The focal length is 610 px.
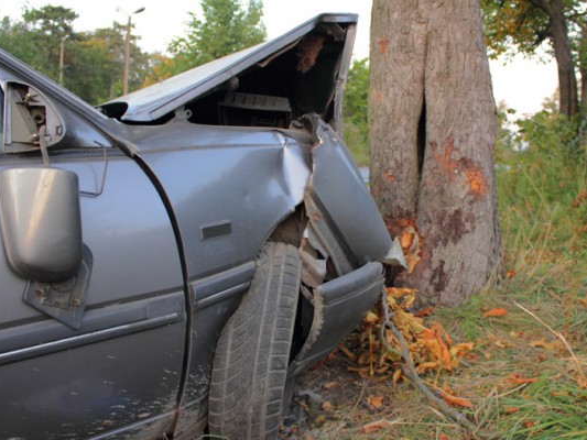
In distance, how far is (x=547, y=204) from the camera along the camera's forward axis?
5985 mm

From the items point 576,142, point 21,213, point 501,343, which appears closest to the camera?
point 21,213

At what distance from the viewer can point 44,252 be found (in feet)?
5.57

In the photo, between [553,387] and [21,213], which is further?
[553,387]

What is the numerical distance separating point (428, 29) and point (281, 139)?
1.66 meters

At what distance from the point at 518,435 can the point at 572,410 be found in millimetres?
255

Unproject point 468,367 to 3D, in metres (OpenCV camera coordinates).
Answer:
(0.87, 0.74, 2.99)

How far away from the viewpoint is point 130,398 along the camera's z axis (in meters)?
2.02

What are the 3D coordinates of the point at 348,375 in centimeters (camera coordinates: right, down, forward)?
(28, 80, 313)

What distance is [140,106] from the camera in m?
2.54

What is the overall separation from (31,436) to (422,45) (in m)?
2.98

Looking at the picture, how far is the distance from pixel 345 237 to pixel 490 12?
979 cm

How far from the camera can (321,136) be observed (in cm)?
264

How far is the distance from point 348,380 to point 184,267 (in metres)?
1.37

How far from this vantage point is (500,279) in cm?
380

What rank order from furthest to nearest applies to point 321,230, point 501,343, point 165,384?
point 501,343 > point 321,230 > point 165,384

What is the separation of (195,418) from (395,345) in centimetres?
114

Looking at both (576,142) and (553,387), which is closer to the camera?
(553,387)

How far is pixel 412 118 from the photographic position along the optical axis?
3.77 meters

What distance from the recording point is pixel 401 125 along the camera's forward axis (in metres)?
3.79

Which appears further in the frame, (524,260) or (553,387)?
(524,260)

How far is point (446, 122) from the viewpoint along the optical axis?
3641 millimetres

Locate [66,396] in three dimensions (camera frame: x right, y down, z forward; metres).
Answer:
(-0.68, 0.53, 1.86)
